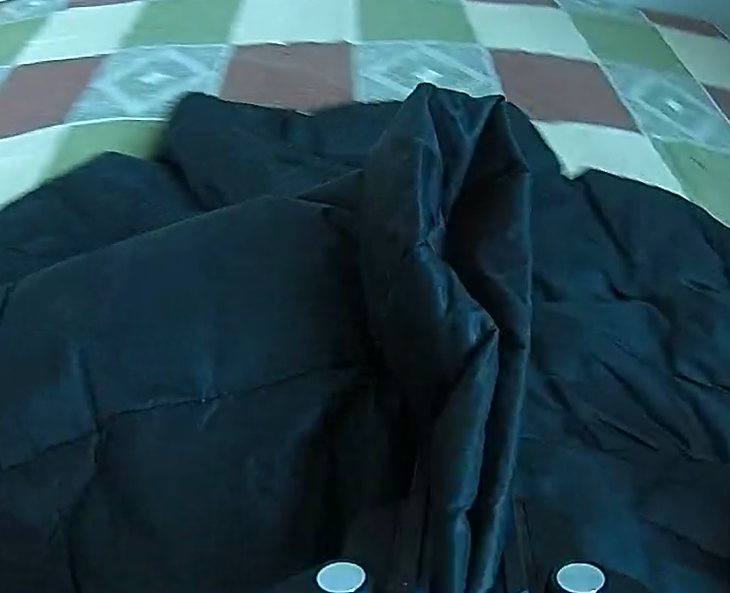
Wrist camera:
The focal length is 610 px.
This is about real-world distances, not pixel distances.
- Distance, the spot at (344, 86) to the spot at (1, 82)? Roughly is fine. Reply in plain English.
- The distance separating the spot at (344, 86) and the spot at (1, 82) is roughly 31 cm.
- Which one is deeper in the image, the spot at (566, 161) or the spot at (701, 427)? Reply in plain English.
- Ranking the spot at (701, 427) and the spot at (566, 161) by depth, the farther comes out as the spot at (566, 161).
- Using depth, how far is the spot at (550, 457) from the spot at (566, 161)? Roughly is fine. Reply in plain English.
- Between the spot at (550, 457) and the spot at (566, 161), the distance is 22 cm.
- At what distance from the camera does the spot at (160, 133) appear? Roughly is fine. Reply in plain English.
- The range from the camera to the spot at (160, 133) is 37 cm.
